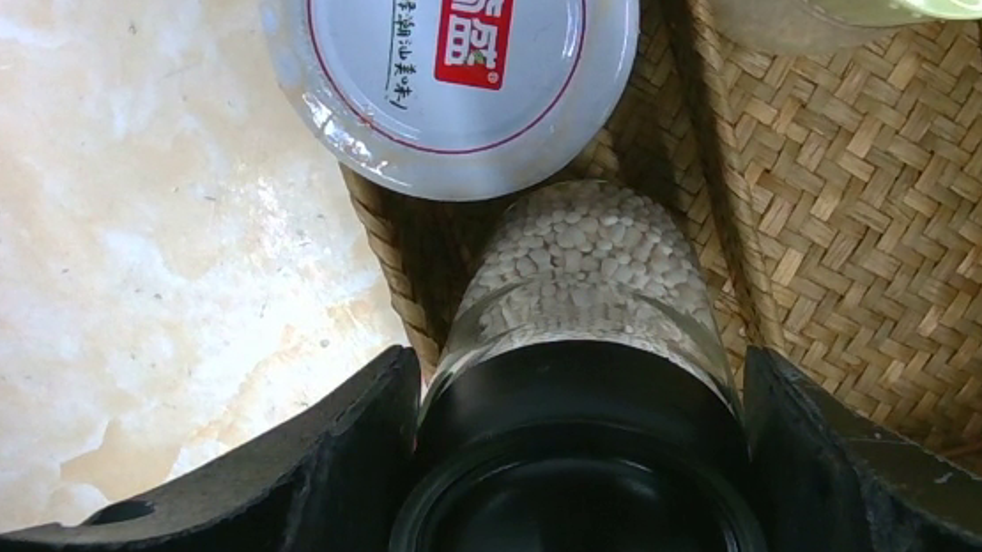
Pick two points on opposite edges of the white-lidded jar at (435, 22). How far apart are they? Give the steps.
Physical size ≈ 6.0 cm
Edge pixels: (262, 22), (637, 22)
Size in pixels = 637 - 262 = 375 px
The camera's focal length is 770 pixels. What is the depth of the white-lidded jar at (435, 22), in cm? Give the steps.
Depth = focal length * physical size / size in pixels = 770 * 6.0 / 375 = 12.3 cm
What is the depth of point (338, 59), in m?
0.12
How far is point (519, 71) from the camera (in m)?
0.12
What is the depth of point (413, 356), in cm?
13.9
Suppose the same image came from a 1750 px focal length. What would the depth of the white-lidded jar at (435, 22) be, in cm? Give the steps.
Depth = focal length * physical size / size in pixels = 1750 * 6.0 / 375 = 28.0 cm
